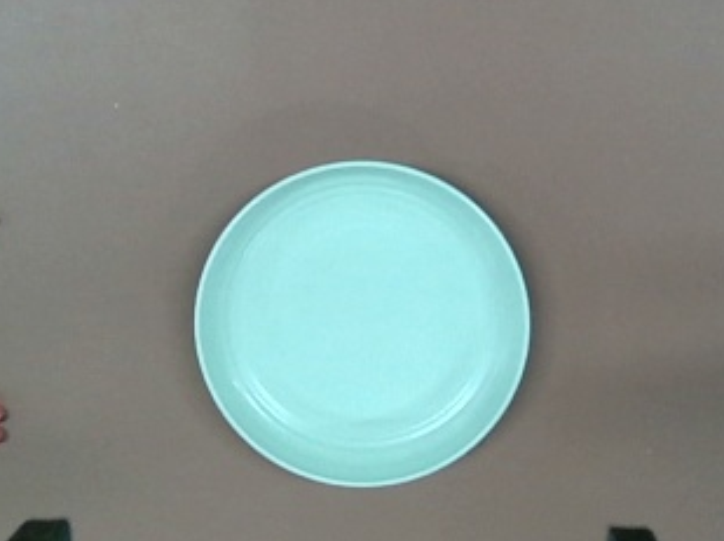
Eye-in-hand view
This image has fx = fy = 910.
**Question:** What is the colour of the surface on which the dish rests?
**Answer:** The surface is greyish brown.

**Question:** What distance separates the point at (87, 26) from the camera, in metres?
**Answer:** about 0.542 m

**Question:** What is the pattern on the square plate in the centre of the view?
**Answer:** The plate is round rather than square, and it is plain with no visible pattern.

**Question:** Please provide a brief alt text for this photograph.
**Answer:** Empty mint-green plate on a plain brown surface

